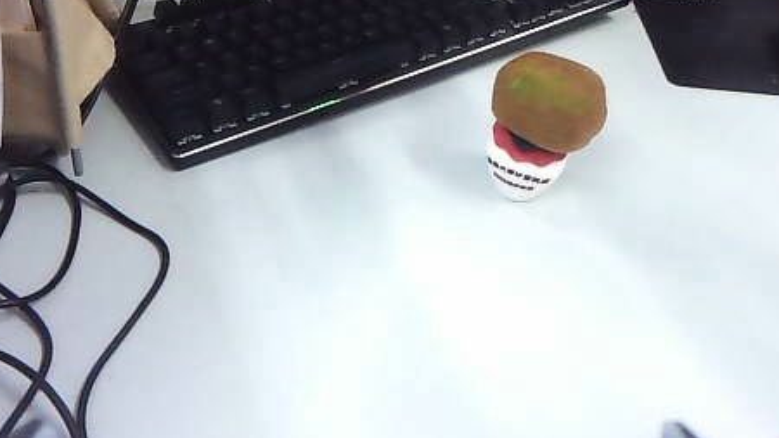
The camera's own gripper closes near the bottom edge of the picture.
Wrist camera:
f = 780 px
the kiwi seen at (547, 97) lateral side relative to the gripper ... right
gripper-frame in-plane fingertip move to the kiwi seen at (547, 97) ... 7.4 cm right / 13.2 cm down
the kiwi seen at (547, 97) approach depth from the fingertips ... 34.2 cm
